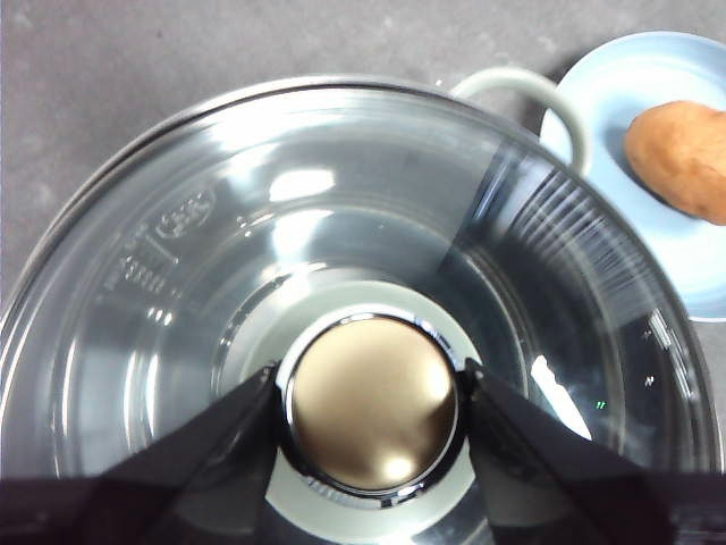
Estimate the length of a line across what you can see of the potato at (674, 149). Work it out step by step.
Real span ≈ 6.5 cm
Edges: (674, 102), (674, 206)
Apparent span = 206 - 102 = 104 px
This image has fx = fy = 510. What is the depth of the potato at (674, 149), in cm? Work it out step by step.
Depth = focal length × real span / apparent span = 510 × 6.5 / 104 = 31.9 cm
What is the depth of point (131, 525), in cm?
6.1
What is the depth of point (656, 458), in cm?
17.4
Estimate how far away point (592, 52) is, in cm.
36.0
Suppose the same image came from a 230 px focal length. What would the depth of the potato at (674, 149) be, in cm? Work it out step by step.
Depth = focal length × real span / apparent span = 230 × 6.5 / 104 = 14.4 cm
